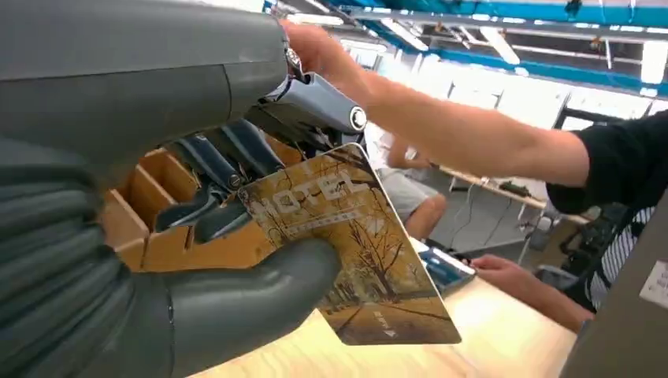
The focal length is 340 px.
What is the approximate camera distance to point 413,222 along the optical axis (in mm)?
2161

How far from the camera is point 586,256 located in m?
1.616

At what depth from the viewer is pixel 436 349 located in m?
0.305

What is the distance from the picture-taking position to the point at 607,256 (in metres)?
0.566

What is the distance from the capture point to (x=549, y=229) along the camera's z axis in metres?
1.800

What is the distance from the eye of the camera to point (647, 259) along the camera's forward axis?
0.219 m
